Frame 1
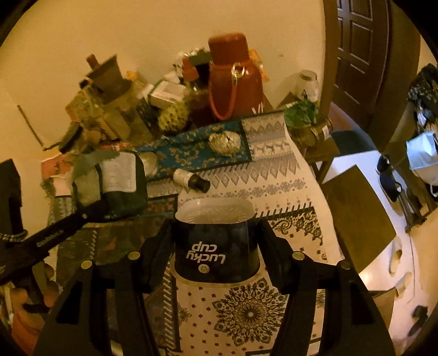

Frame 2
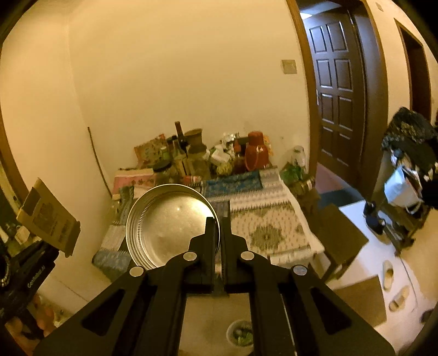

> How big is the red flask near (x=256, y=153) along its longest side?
6.2 in
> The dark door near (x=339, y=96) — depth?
46.3 in
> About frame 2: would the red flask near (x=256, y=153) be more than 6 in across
no
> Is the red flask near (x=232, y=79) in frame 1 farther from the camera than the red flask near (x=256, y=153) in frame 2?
no
